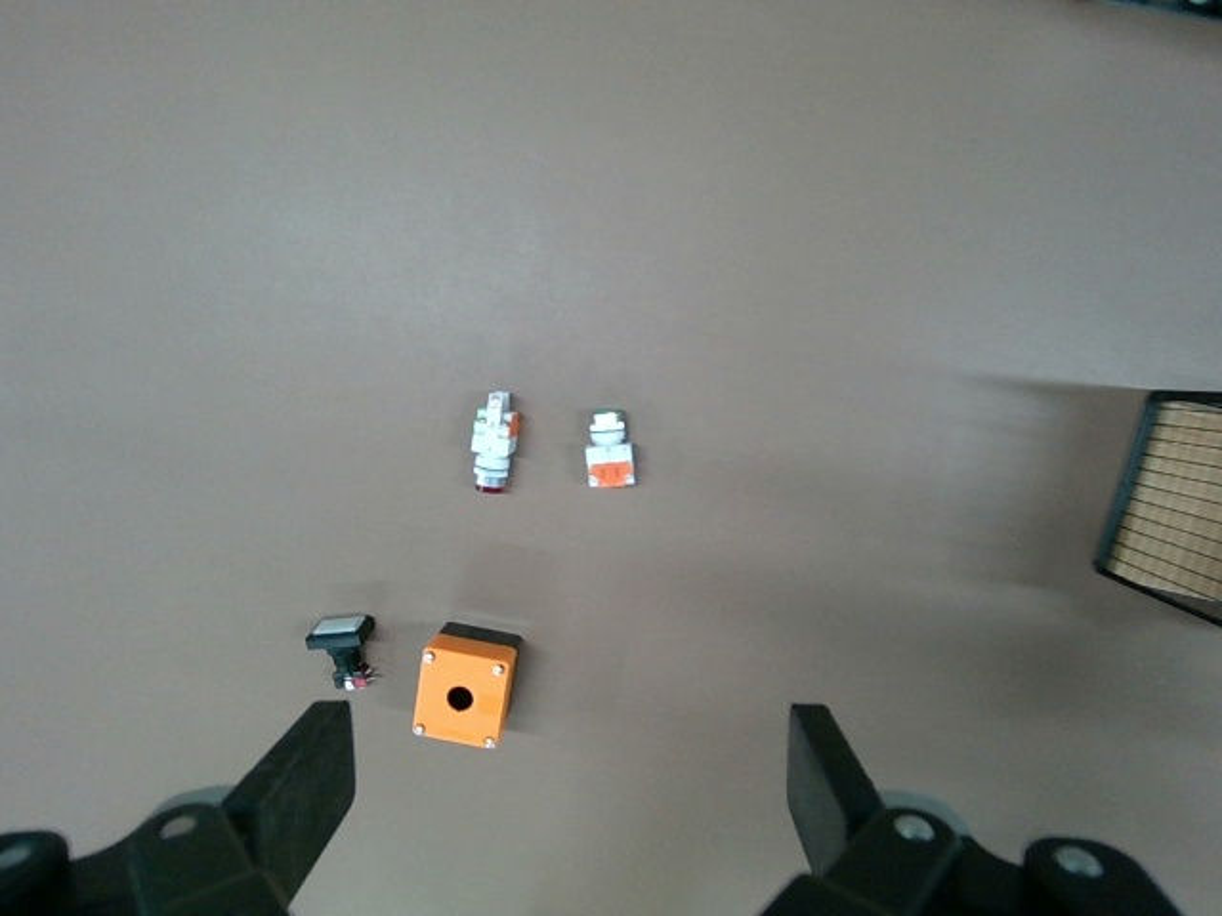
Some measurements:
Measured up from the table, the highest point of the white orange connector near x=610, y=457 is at 2.9 cm.
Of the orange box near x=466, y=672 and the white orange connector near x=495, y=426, the orange box is taller.
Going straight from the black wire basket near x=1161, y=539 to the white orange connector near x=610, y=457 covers 45.1 cm.
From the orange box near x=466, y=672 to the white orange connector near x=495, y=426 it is 20.2 cm.
